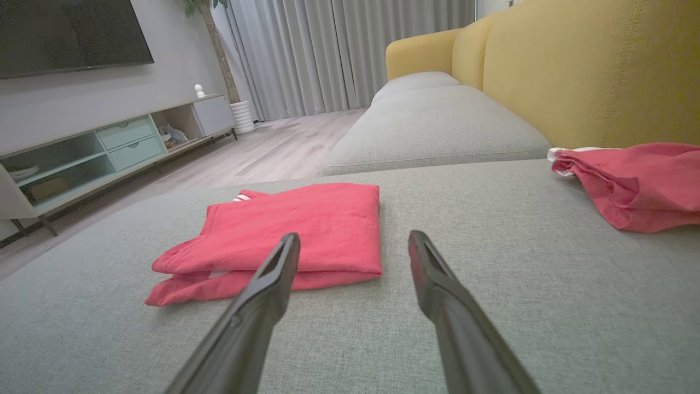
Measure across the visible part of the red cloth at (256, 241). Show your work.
Real size ≈ 21.5 cm
Opposite edges: (164, 252), (378, 228)
Size in the image = √((378 - 164)² + (252 - 228)²) = 215 px
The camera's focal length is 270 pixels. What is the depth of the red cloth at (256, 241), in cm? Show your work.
Depth = focal length × real size / size in the image = 270 × 21.5 / 215 = 27.0 cm
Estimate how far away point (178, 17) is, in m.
2.626
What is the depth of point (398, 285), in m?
0.219
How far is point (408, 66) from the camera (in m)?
2.470
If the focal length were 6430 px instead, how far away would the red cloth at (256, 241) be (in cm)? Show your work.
Depth = focal length × real size / size in the image = 6430 × 21.5 / 215 = 643.0 cm
